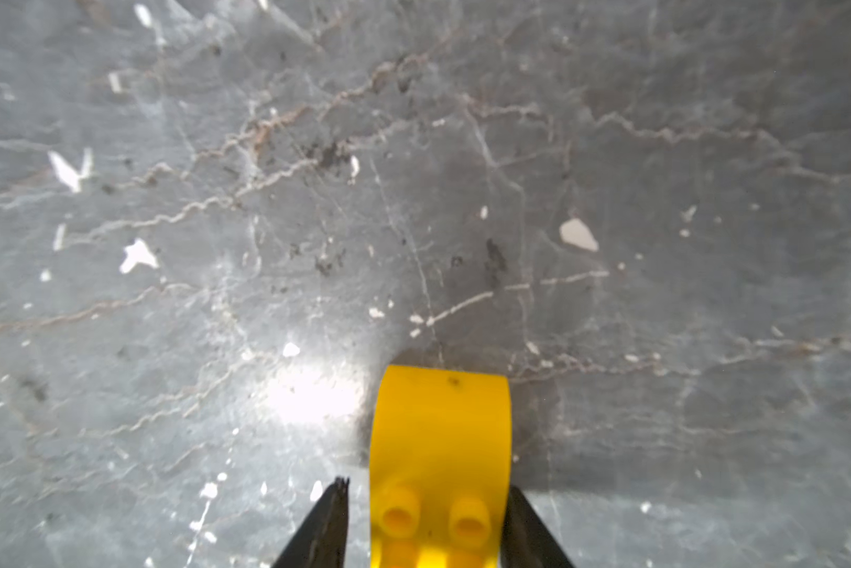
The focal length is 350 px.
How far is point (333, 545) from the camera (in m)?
0.080
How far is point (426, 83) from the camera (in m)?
0.073
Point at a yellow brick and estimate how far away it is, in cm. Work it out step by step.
Location: (440, 451)
Opposite edges: (370, 478), (507, 492)
Apparent size = √((507 - 370)² + (492 - 478)²) = 138 px
True size ≈ 3.1 cm
Depth = focal length · true size / apparent size = 350 · 3.1 / 138 = 7.9 cm
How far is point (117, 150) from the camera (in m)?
0.085
